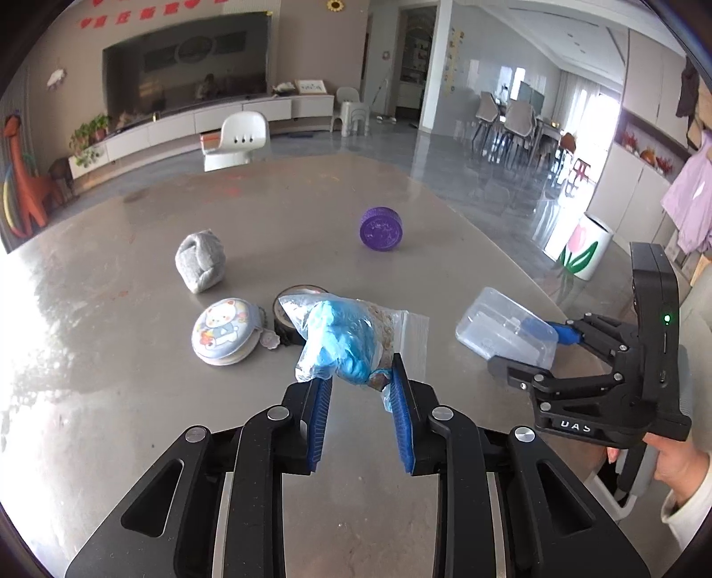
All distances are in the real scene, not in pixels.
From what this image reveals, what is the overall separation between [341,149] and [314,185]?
2.01 m

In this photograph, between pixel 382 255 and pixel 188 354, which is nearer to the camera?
pixel 188 354

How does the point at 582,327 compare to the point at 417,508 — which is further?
the point at 582,327

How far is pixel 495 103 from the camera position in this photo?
2809 millimetres

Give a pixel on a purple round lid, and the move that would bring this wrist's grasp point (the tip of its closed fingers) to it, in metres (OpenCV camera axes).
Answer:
(382, 230), offset (0.026, -0.105, 0.151)

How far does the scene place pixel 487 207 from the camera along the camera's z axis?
4.990ft

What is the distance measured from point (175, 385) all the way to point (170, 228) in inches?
9.77

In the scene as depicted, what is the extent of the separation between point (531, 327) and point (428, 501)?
156 millimetres

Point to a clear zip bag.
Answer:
[343,338]

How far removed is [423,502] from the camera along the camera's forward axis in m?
0.13

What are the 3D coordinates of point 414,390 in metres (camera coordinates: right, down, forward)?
(0.020, 0.032, 0.090)

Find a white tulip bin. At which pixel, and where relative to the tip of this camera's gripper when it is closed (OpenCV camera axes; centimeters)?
[583,249], offset (113.6, -27.5, 88.0)

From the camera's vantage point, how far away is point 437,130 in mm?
3278

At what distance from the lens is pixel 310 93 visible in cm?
216.3

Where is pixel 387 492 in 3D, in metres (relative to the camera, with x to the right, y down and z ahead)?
(0.018, 0.116, 0.132)

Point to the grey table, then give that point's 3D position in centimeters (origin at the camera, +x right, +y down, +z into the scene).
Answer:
(134, 400), at (-16.8, 7.8, 14.4)

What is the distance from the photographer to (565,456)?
141 millimetres

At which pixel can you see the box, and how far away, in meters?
(503, 327), 0.202 meters

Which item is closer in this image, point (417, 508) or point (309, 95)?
point (417, 508)

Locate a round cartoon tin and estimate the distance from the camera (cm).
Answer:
[225,331], 18.5 cm

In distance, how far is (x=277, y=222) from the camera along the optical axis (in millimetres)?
326

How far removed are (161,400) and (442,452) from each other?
0.19 metres

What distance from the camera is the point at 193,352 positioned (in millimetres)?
185
